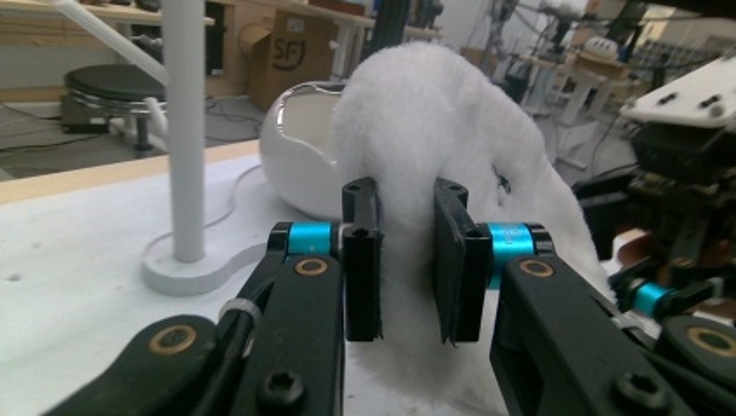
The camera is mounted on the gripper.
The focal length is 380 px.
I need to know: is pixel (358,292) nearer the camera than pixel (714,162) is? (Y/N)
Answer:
Y
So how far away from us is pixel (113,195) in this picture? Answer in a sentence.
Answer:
Along the camera's viewing axis, pixel (113,195) is 12.8 in out.
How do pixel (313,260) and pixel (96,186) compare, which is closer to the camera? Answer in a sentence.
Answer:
In the comparison between pixel (313,260) and pixel (96,186), the closer to the camera is pixel (313,260).
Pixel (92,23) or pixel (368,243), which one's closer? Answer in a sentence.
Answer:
In the comparison between pixel (368,243) and pixel (92,23), the closer to the camera is pixel (368,243).
